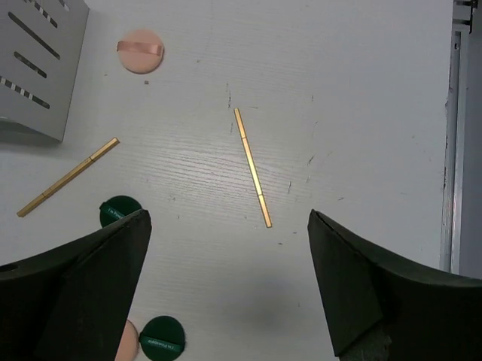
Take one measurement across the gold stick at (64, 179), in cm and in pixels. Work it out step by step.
Actual size ≈ 15.6 cm
Edge pixels: (18, 216), (117, 139)
Size in the image = √((117 - 18)² + (216 - 139)²) = 125 px
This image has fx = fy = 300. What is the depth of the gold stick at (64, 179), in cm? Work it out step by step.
Distance from the camera = focal length × actual size / size in the image = 300 × 15.6 / 125 = 37.4 cm
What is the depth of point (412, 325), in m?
0.062
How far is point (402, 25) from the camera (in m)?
0.387
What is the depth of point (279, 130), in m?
0.373
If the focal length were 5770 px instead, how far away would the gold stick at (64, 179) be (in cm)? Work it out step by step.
Distance from the camera = focal length × actual size / size in the image = 5770 × 15.6 / 125 = 720.1 cm
